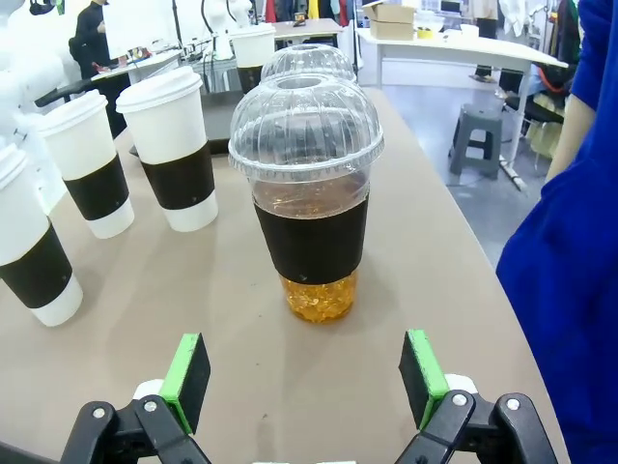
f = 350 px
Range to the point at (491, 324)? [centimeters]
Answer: 26cm.
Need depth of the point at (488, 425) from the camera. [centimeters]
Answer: 8cm.
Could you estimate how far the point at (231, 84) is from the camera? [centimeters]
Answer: 203cm.
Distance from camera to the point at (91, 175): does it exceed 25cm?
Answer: Yes.
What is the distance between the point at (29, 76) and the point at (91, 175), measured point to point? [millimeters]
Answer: 504mm.
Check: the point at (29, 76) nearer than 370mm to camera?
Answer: No.
